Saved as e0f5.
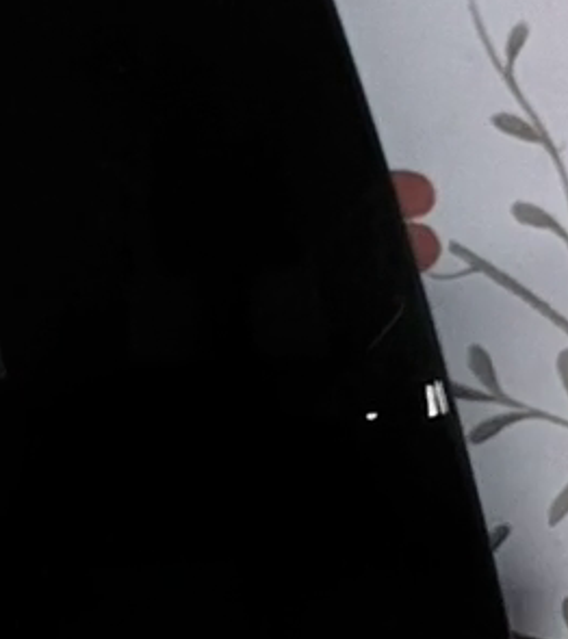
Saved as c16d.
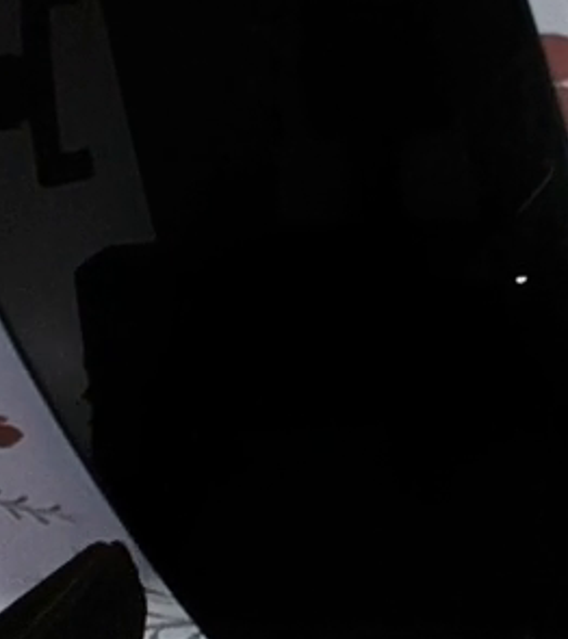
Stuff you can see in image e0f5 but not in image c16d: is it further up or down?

up

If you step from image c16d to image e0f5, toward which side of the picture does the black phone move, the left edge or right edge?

left edge

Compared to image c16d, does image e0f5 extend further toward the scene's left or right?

right

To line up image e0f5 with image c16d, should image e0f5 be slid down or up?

up

